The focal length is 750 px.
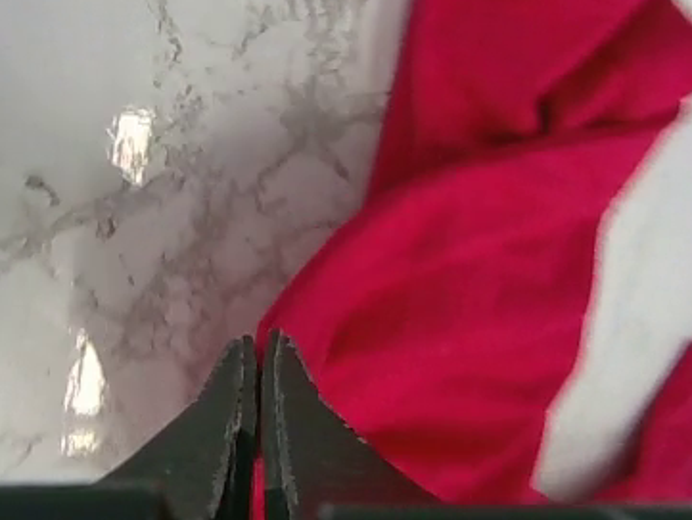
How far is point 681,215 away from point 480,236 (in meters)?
0.121

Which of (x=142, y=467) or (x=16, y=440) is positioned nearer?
(x=142, y=467)

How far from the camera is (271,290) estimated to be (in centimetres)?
21.2

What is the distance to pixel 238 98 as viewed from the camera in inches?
7.37

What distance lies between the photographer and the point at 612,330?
0.299 m

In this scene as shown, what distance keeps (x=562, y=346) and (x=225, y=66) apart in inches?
5.31

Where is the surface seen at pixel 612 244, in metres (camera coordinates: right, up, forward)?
(0.095, 0.005, 0.280)

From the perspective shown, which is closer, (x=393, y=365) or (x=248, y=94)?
(x=248, y=94)

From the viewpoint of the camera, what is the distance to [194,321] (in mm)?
203

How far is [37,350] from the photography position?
182 mm

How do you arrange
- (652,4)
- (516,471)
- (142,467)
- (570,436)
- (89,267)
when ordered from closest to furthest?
(142,467) < (89,267) < (652,4) < (516,471) < (570,436)

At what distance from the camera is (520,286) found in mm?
226

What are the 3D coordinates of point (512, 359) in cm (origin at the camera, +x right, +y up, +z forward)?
(5.0, -3.1, 23.6)

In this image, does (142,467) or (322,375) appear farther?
(322,375)

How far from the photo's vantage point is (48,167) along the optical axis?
6.64 inches

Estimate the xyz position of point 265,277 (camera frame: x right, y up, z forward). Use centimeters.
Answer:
(-2.3, -0.5, 21.0)

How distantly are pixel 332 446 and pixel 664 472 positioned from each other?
0.285 meters

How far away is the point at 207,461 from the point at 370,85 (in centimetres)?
14.2

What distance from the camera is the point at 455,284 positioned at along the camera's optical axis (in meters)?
0.217

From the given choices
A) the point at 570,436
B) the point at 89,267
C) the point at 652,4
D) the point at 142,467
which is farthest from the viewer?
the point at 570,436

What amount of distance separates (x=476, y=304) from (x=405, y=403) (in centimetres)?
3.7

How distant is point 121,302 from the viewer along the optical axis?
0.623 feet

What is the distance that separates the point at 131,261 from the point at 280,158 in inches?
1.88
